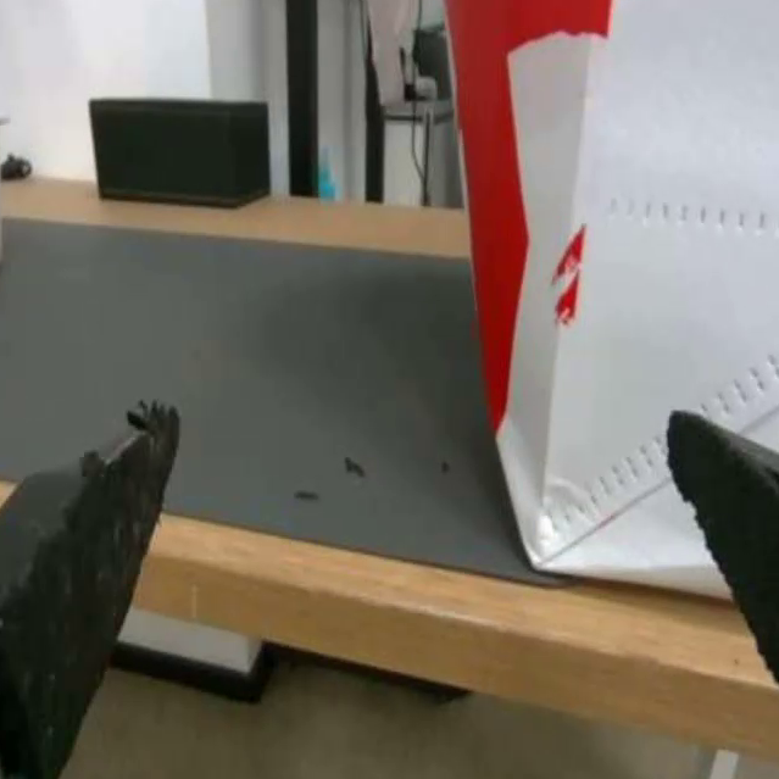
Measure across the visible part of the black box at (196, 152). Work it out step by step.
Real size ≈ 22.7 cm
Opposite edges: (94, 150), (268, 155)
Size in the image = √((268 - 94)² + (155 - 150)²) = 174 px
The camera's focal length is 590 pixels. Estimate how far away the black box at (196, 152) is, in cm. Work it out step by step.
Distance = focal length × real size / size in the image = 590 × 22.7 / 174 = 77.0 cm
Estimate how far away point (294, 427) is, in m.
0.308
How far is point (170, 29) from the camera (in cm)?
83.6
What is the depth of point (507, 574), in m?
0.230
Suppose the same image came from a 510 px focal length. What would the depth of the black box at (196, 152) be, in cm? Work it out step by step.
Distance = focal length × real size / size in the image = 510 × 22.7 / 174 = 66.5 cm
